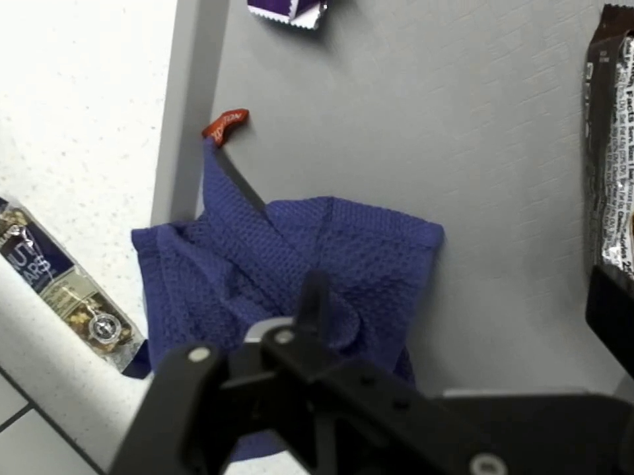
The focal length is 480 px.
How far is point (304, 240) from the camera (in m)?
0.255
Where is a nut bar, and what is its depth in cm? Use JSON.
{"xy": [63, 284], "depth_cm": 32.6}
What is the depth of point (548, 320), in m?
0.266
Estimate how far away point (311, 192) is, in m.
0.273
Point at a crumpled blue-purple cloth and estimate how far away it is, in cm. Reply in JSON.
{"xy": [364, 244], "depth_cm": 25.6}
